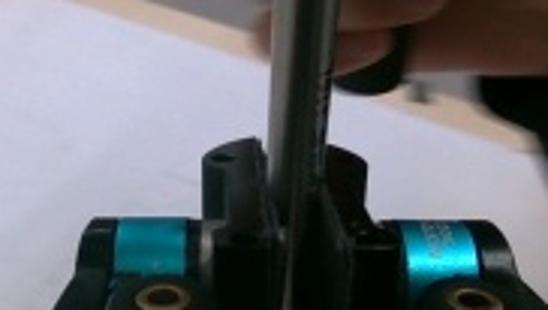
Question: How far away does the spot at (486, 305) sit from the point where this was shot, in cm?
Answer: 7 centimeters

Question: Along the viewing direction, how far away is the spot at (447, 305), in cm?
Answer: 7 centimeters

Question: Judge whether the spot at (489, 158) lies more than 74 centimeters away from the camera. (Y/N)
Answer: N

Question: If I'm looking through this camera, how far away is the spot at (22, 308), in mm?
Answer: 296 millimeters

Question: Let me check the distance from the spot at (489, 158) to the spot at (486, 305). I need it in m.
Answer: 0.46 meters

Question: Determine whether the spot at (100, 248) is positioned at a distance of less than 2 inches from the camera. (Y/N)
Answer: N

